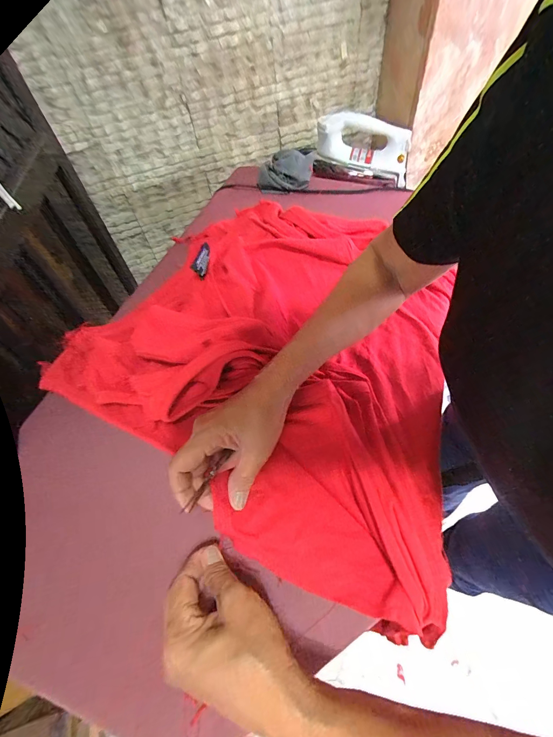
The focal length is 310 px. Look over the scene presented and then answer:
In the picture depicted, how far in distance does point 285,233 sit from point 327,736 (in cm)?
47.3

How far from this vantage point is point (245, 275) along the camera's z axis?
1.327 feet

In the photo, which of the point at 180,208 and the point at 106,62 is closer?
the point at 106,62

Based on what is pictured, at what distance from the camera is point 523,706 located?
2.789 ft

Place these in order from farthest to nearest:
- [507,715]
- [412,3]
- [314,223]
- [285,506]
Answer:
[507,715] → [412,3] → [314,223] → [285,506]

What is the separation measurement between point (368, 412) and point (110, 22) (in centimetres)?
76.3

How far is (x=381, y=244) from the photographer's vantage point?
0.338 metres

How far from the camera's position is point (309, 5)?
24.60 inches

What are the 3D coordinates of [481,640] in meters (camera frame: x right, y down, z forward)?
(0.647, 0.858, 0.982)

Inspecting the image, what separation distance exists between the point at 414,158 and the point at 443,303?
529 mm

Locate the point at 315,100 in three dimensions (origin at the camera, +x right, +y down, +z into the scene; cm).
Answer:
(9.3, -64.4, 74.8)

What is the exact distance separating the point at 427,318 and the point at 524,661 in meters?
1.165

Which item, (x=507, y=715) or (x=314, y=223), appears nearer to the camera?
(x=314, y=223)

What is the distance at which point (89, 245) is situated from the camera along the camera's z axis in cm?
76.7

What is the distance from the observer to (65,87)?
0.563 metres

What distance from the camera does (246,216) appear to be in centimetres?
47.9

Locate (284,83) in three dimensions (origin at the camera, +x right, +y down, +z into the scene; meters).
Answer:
(0.019, -0.641, 0.700)

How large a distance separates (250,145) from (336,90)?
0.801 feet

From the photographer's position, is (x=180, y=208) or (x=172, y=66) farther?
(x=180, y=208)

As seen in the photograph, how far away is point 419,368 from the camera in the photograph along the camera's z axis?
0.397 metres

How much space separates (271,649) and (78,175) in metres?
0.866

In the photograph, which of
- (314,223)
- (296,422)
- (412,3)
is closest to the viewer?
(296,422)

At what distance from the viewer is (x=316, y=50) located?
680 millimetres
